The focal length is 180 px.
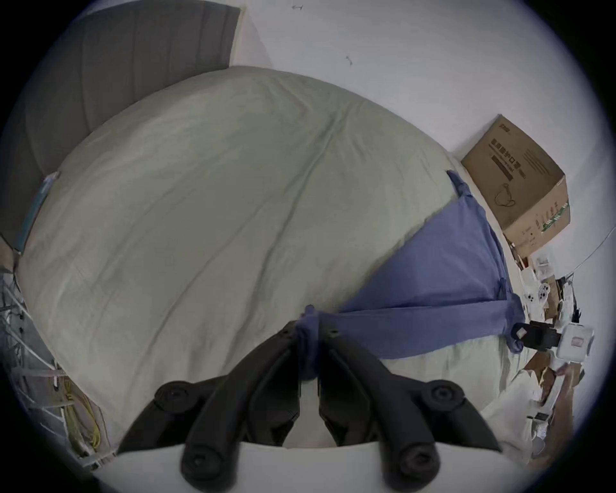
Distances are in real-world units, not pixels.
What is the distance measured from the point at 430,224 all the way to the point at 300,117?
307mm

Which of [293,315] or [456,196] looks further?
[456,196]

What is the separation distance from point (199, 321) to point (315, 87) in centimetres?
79.7

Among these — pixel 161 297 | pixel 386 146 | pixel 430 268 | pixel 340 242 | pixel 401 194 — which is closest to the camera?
pixel 161 297

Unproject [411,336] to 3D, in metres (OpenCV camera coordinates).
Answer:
(0.102, 0.088, 0.149)

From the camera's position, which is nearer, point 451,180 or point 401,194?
point 401,194

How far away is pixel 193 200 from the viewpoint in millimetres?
149

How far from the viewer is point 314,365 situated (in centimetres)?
8.9

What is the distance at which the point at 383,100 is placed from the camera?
2.312 ft

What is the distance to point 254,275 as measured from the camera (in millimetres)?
135

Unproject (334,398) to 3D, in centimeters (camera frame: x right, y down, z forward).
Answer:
(1.3, 7.5, 7.0)

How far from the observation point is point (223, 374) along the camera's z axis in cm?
9.4

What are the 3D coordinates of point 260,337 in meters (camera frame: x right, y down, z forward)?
(-0.034, 0.063, 0.115)

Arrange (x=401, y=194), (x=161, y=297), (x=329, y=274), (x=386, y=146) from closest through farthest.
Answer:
(x=161, y=297), (x=329, y=274), (x=401, y=194), (x=386, y=146)

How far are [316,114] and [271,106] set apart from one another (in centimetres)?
9.9

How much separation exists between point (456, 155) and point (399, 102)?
539 mm

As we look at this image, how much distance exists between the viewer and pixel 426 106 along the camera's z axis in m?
0.658

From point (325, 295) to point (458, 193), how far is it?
0.551 meters

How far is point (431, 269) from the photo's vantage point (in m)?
0.202

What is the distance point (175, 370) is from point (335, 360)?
0.354 ft

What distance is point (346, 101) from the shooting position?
1.659 ft

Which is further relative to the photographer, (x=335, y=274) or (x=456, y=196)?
(x=456, y=196)

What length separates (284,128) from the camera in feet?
0.849
